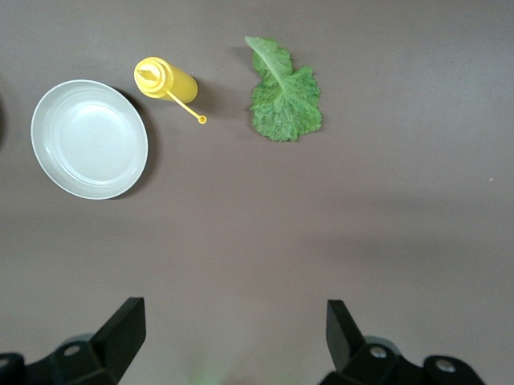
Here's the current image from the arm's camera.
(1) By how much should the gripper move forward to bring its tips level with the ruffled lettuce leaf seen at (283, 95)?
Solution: ~34.3 centimetres
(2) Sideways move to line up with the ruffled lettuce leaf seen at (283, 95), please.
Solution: 5.2 centimetres to the right
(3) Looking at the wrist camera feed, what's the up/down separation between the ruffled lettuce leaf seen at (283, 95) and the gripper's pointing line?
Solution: 17.6 centimetres up
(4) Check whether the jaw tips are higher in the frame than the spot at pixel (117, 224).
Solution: no
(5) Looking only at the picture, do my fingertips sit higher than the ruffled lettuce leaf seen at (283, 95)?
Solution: no
